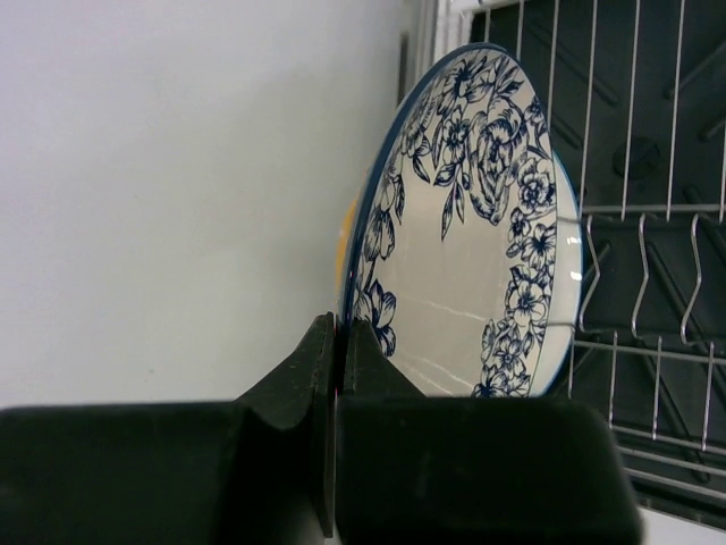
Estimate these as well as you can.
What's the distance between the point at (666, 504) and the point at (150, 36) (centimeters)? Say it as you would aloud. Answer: Fifty-two centimetres
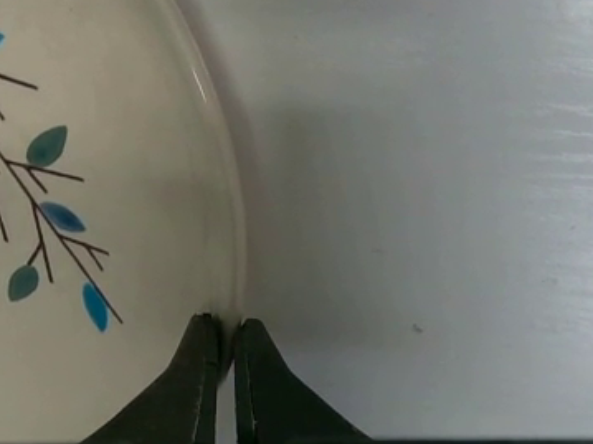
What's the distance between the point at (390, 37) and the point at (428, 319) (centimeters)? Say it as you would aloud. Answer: Six centimetres
